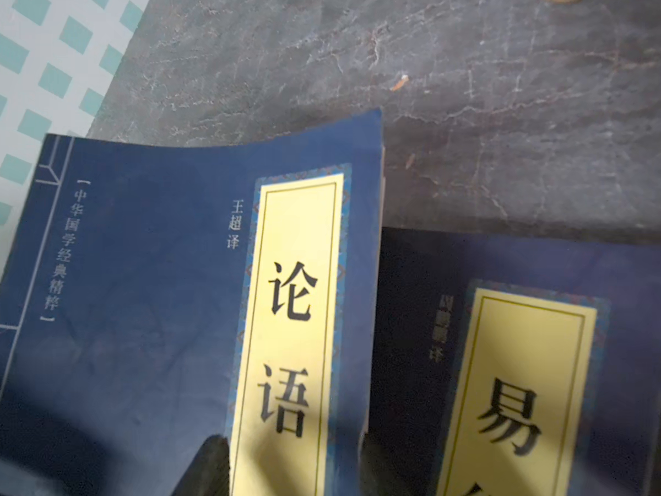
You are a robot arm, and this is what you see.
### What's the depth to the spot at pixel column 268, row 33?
24.9 centimeters.

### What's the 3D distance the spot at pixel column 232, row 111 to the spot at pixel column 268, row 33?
5.5 centimeters.

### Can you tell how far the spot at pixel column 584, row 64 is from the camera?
13.7 centimeters.

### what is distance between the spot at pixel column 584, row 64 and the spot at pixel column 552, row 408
10.8 centimeters.

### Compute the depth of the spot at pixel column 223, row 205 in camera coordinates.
12.3 centimeters.

